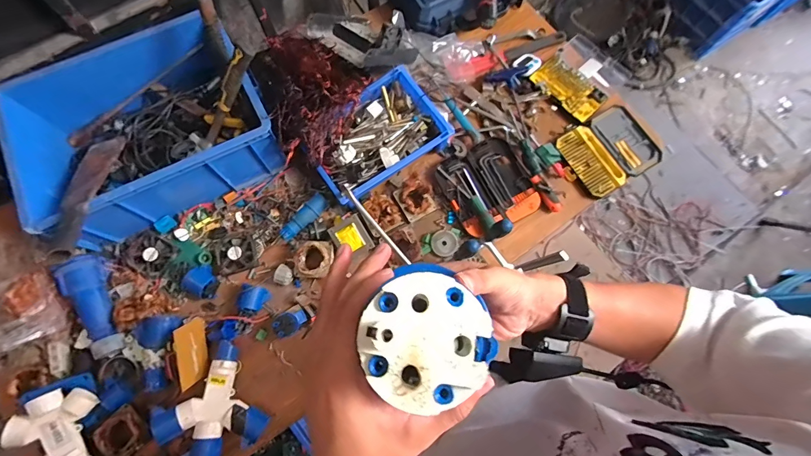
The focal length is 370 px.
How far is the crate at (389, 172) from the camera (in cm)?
88.3
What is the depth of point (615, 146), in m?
0.922
